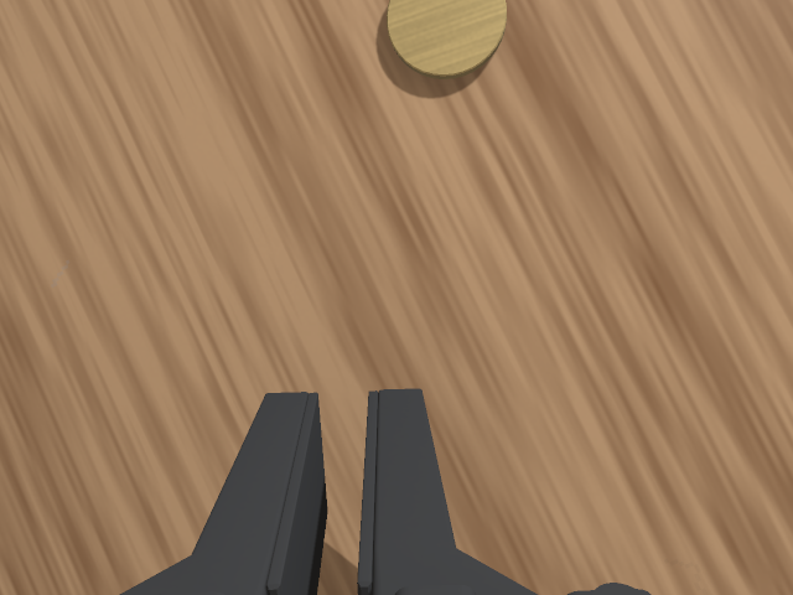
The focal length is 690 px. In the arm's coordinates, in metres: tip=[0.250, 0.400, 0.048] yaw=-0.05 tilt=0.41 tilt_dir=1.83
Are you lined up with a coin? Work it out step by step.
Coin: at (446, 34)
Spot straight below the gripper: (364, 434)
Error right in the picture ~ 0.015 m
Error up in the picture ~ 0.063 m
Picture right, in the arm's axes = (cos(yaw), sin(yaw)) = (cos(-0.05), sin(-0.05)) = (0.999, -0.050)
Picture up, in the arm's axes = (-sin(yaw), cos(yaw)) = (0.050, 0.999)
Move = error right * picture right + error up * picture up = 0.015 * (0.999, -0.050) + 0.063 * (0.050, 0.999) = (0.018, 0.062) m
Goal = tip + move = (0.250, 0.400) + (0.018, 0.062) = (0.268, 0.462) m
Length of the move = sqrt(0.018**2 + 0.062**2) = 0.065 m
Lined up (within 0.02 m)? 0.065 >= 0.02, so no
